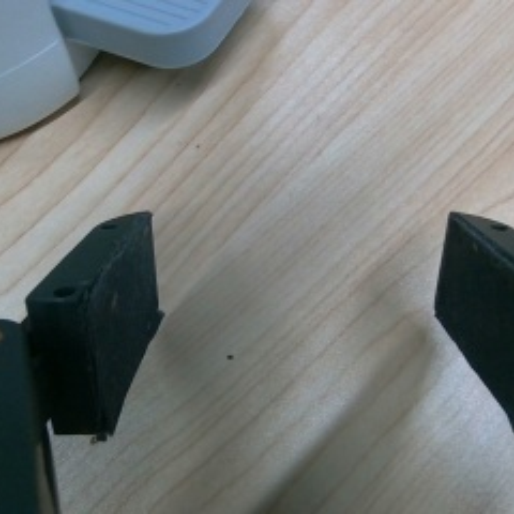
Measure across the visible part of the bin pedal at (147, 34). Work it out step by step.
Real size ≈ 4.0 cm
Endpoints: (65, 34), (225, 34)
Size in pixels = 225 - 65 = 160 px
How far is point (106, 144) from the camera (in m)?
0.128
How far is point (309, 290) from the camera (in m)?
0.113
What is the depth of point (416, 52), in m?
0.144
